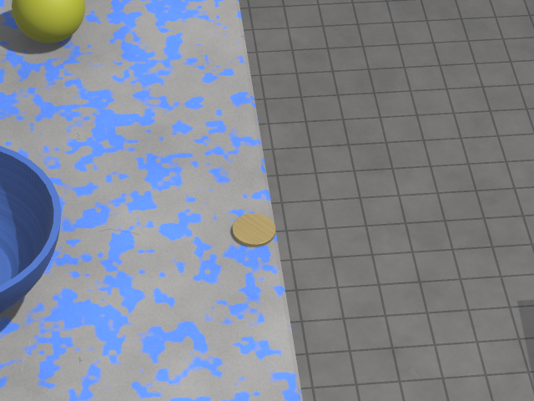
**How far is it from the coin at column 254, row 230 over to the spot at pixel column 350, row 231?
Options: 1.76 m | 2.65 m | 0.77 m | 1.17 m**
1.17 m

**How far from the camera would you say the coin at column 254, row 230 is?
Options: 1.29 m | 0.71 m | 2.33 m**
0.71 m

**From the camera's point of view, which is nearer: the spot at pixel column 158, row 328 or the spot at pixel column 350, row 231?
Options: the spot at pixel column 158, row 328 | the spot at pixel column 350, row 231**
the spot at pixel column 158, row 328

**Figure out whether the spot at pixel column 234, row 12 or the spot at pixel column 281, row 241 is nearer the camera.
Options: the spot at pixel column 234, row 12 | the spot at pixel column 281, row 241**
the spot at pixel column 234, row 12

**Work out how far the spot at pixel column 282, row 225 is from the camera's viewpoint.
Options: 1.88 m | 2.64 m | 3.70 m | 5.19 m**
1.88 m

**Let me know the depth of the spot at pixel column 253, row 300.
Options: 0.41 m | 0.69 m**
0.69 m

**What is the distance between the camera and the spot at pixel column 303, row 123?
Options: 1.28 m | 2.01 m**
2.01 m

